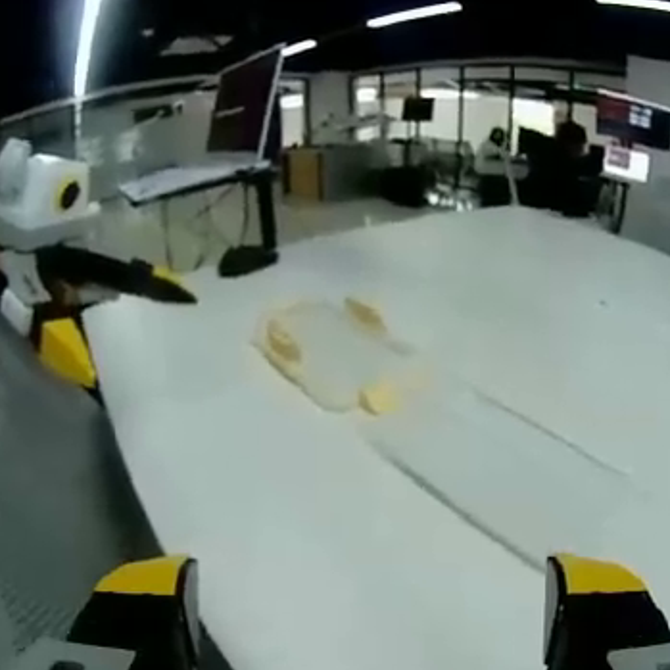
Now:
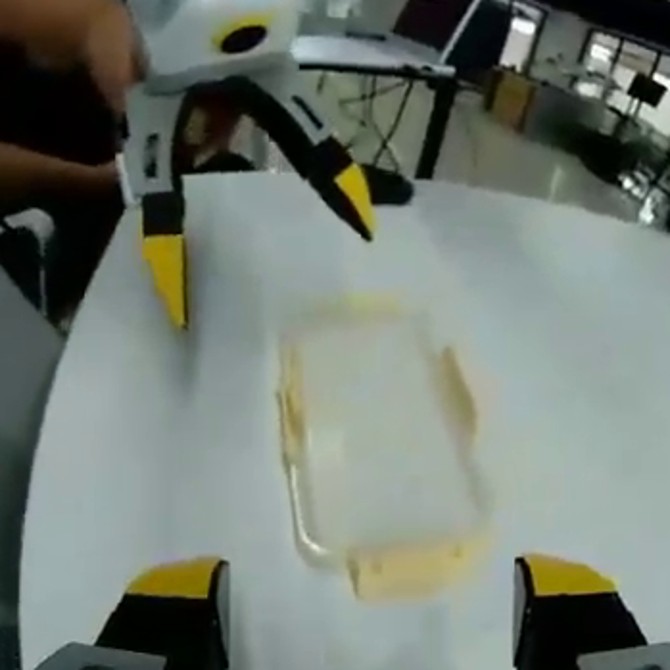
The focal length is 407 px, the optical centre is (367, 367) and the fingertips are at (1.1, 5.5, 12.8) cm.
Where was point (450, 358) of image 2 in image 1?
[357, 304]
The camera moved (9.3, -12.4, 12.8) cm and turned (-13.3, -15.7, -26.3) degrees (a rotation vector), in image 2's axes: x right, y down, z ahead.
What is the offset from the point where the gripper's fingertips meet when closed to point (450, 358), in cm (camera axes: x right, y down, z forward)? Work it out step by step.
Same point in image 1: (357, 304)
Lens distortion: small
Without the rotation = (357, 304) rotated by (13.3, 15.7, 26.3) degrees = (526, 229)
Shift in y = 229 − 358 = -129 px
Pixels from centre = 229 − 367 = -138 px
Depth = (focal length × move down − pixels from centre × move ahead) / shift = (407 × (-12.4) − (-138) × 12.8) / (-129) = (-5046.8 − (-1766.4)) / (-129) = -3280.4 / (-129) = 25.4 cm
Right of the camera = (x − centre x) × depth / focal length = (450 − 367) × 25.4 / 407 = 5.2 cm
Down from the camera = (y − centre y) × depth / focal length = (358 − 367) × 25.4 / 407 = -0.6 cm
Offset = (right, down, depth) − fingertips = (5.2, -0.6, 25.4) − (1.1, 5.5, 12.8) = (4.1, -6.1, 12.6) cm
Between the fingers? no
